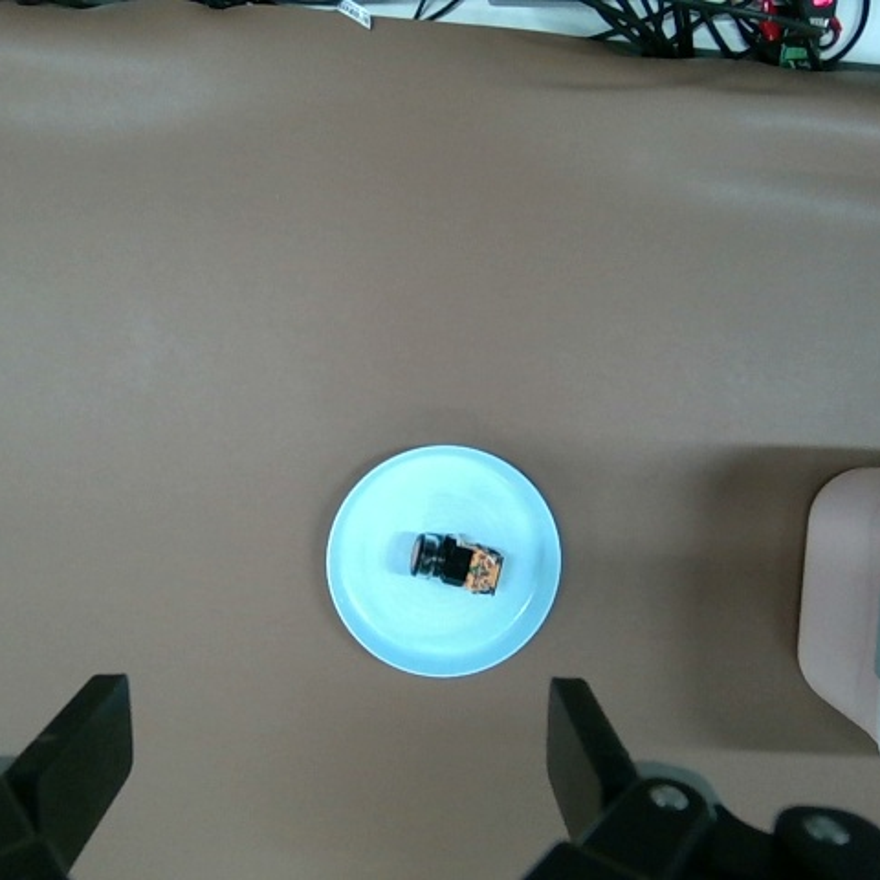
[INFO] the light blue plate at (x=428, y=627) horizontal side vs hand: right
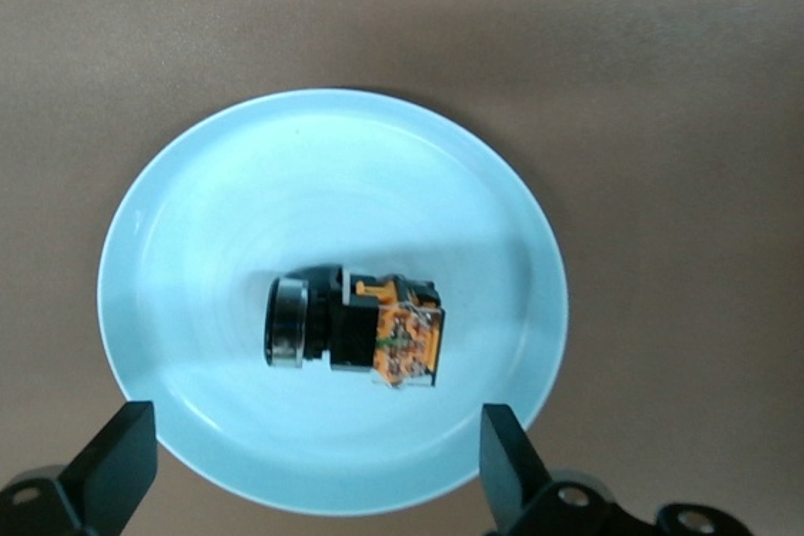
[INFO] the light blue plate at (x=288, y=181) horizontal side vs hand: left
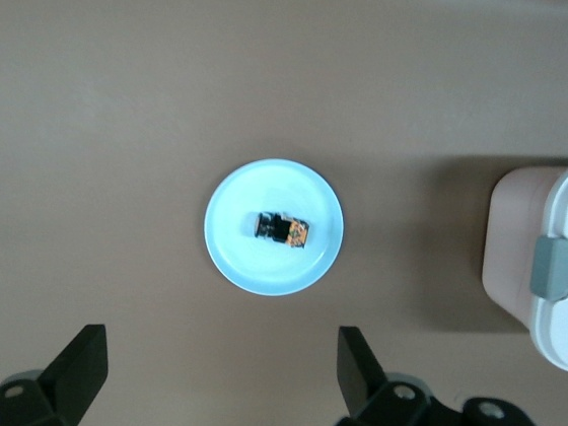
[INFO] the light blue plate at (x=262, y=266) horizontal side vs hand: right
